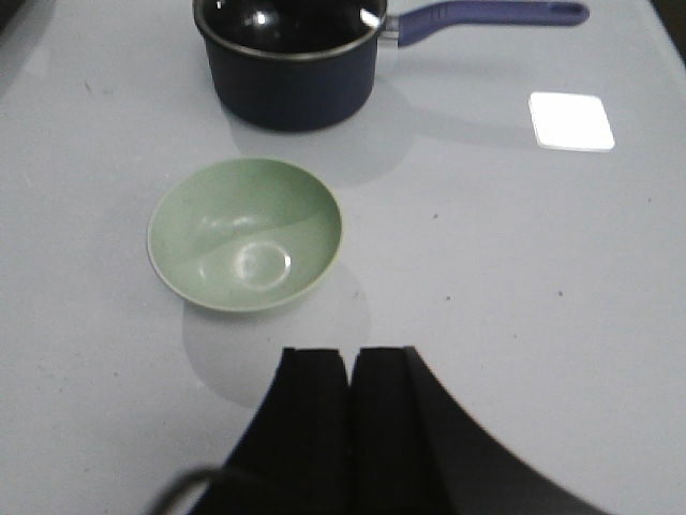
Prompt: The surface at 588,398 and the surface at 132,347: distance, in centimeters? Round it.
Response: Approx. 32 cm

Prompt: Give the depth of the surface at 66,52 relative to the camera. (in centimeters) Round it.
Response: Approx. 56 cm

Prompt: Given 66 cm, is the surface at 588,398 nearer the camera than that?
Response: Yep

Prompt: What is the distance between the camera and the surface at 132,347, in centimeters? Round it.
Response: Approx. 38 cm

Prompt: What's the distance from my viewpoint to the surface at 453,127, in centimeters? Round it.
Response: Approx. 52 cm

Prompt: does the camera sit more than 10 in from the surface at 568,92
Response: Yep

